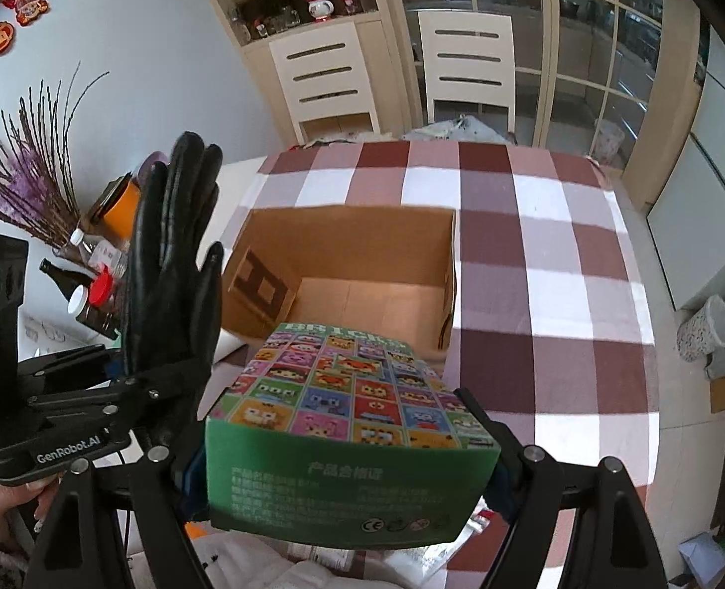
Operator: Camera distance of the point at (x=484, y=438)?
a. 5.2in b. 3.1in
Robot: b. 3.1in
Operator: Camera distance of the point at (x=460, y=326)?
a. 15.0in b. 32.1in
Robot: a. 15.0in
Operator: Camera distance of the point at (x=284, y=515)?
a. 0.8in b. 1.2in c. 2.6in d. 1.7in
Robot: c. 2.6in
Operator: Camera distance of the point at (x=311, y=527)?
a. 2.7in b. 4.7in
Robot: a. 2.7in
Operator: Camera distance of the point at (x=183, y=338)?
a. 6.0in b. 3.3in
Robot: a. 6.0in
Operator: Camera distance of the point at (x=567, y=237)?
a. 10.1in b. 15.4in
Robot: b. 15.4in
